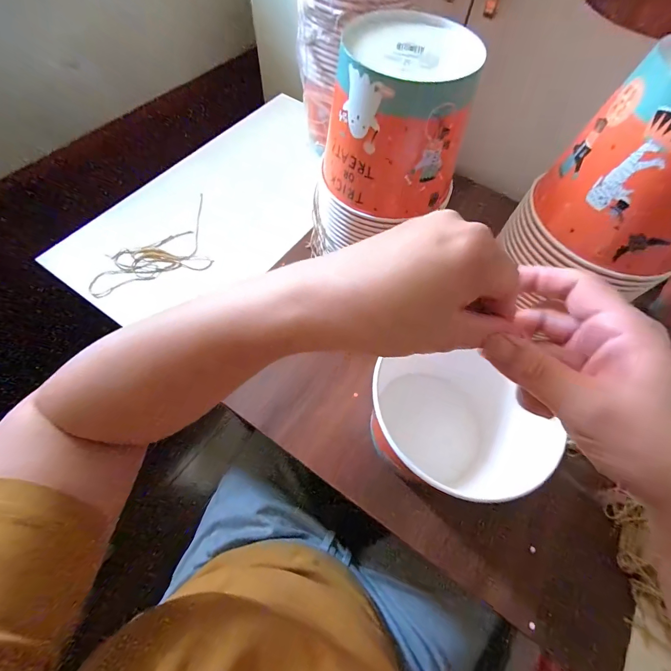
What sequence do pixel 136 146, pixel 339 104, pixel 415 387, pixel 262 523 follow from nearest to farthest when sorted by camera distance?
pixel 339 104 < pixel 415 387 < pixel 262 523 < pixel 136 146

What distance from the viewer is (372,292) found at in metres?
0.145

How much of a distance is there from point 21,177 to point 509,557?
2.582 ft

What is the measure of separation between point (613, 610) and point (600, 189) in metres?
0.409

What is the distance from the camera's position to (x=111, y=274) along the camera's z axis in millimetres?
461

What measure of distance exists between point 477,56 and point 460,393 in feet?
1.108

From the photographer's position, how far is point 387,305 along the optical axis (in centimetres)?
14.7

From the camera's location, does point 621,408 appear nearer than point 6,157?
Yes

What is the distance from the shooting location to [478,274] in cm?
15.2

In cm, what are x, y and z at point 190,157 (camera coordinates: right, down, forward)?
(-26.6, -32.7, 61.2)

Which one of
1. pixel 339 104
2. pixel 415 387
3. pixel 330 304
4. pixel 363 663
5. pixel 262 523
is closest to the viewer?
pixel 330 304

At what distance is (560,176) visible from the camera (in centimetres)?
32.3

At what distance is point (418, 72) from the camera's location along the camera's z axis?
301mm

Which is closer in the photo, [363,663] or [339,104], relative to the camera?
[363,663]

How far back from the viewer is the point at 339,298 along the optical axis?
0.476ft

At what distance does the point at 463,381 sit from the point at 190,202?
59.2cm

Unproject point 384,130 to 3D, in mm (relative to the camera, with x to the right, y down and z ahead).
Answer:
(46, -190, 309)

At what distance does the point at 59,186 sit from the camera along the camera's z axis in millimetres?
523

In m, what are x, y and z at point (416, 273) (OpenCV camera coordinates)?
(0.035, -0.027, 0.145)

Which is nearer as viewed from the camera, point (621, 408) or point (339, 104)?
point (621, 408)

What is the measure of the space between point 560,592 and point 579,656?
5.0cm

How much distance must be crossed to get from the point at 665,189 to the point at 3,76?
67.0cm

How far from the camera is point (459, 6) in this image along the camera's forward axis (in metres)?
0.486
